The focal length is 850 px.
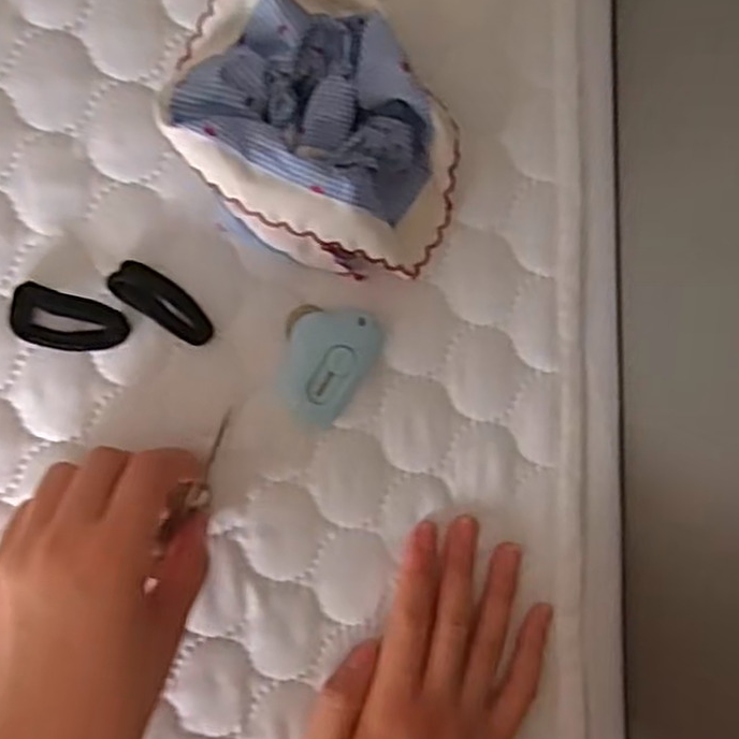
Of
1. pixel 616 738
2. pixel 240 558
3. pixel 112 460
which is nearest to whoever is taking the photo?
pixel 112 460

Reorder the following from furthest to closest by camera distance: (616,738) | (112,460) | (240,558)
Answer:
(616,738) > (240,558) > (112,460)

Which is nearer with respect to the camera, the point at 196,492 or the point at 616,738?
the point at 196,492

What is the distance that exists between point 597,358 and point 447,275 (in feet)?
0.272

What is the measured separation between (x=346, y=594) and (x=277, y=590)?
3.1 cm

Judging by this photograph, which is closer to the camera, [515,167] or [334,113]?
[334,113]

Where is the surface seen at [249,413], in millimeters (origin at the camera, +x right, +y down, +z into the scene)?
(-53, 19, 368)

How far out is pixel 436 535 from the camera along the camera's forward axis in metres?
0.388

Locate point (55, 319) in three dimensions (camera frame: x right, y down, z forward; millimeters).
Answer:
(-132, -21, 347)

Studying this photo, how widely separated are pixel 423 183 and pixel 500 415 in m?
0.110

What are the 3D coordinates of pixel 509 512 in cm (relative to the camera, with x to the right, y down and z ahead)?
(6.4, 6.6, 39.7)

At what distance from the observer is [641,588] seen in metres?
0.399

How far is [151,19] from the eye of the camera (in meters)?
0.356

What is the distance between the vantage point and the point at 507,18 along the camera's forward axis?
0.389 m

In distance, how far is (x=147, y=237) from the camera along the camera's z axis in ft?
1.171

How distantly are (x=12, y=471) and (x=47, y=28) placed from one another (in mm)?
188

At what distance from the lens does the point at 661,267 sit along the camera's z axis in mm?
386

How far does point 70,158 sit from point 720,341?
281 mm

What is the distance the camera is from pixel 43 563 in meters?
0.295

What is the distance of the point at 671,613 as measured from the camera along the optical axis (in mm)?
377

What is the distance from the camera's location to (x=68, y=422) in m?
0.352

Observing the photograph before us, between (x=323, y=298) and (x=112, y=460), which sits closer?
(x=112, y=460)

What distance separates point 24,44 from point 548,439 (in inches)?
11.35
